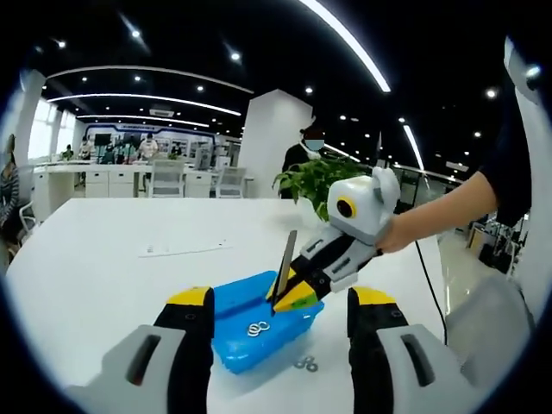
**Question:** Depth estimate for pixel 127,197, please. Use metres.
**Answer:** 1.774 metres

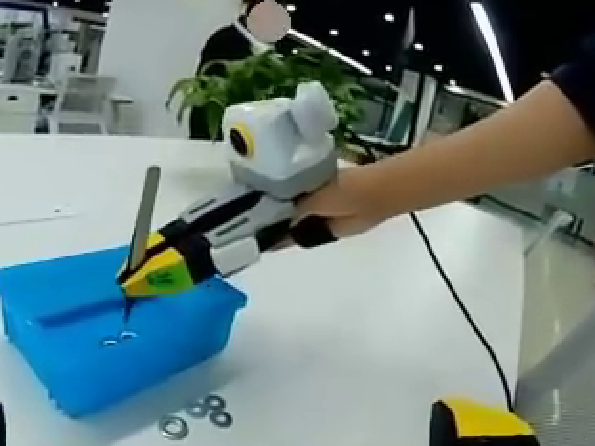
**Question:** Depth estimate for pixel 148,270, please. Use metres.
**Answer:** 0.260 metres

